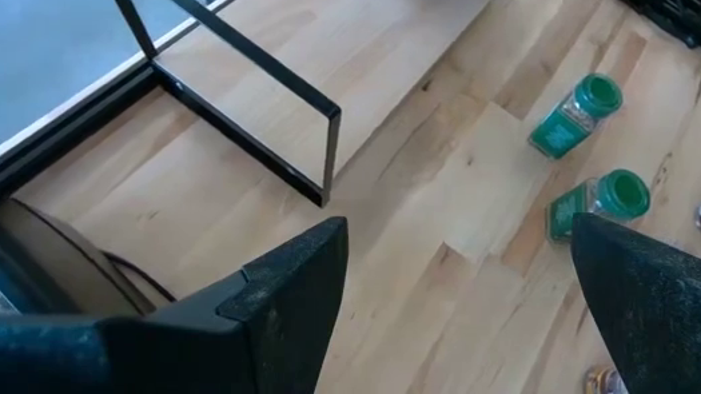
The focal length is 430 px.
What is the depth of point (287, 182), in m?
0.41
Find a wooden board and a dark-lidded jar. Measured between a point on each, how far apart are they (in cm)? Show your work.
Wooden board: at (463, 319), depth ≈ 40.0 cm
Dark-lidded jar: at (592, 102), depth ≈ 41.0 cm
Difference across the image ≈ 23.7 cm
Depth difference = 41.0 − 40.0 = 1.0 cm
Straight-line distance = √(difference across the image² + depth difference²) = √(23.7² + 1.0²) = 23.7 cm
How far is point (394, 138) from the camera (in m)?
0.46
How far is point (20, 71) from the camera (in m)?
1.18
